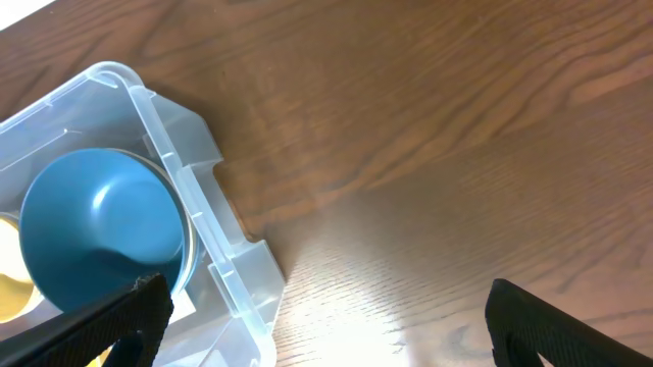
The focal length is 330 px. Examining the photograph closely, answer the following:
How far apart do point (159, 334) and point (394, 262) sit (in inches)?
12.03

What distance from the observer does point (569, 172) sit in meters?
0.339

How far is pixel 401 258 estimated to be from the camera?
0.368 metres

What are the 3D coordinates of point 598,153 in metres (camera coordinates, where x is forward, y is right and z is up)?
(0.334, 0.280, 0.029)

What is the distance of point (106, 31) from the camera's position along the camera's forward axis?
1.280 ft

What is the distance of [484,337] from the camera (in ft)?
1.190

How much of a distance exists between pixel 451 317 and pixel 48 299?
406mm

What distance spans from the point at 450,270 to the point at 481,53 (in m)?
0.233

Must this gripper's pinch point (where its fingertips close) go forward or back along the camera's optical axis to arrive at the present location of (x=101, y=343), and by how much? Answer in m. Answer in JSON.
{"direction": "back", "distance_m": 0.024}

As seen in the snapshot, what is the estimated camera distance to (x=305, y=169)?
14.70 inches

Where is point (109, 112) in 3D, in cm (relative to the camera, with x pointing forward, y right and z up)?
(31.0, -20.2, 6.6)

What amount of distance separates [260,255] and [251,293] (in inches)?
3.44

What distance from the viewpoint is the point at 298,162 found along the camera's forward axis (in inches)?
14.72

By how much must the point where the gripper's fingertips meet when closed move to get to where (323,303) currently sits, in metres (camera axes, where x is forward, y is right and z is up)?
(0.288, 0.001, -0.105)

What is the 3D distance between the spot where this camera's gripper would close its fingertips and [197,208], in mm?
188

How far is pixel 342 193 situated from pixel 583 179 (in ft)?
0.817

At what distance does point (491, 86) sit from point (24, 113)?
1.380 ft

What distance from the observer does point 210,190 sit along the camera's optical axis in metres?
0.367

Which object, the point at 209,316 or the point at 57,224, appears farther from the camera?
the point at 209,316

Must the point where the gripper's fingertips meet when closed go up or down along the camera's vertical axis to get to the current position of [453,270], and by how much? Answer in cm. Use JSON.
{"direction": "down", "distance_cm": 6.2}

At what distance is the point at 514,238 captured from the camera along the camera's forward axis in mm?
351

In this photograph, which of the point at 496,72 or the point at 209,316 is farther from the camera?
the point at 209,316

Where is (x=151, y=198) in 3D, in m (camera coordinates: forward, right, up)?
(0.358, -0.187, -0.018)

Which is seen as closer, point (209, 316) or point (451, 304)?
point (451, 304)

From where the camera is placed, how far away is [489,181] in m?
0.350
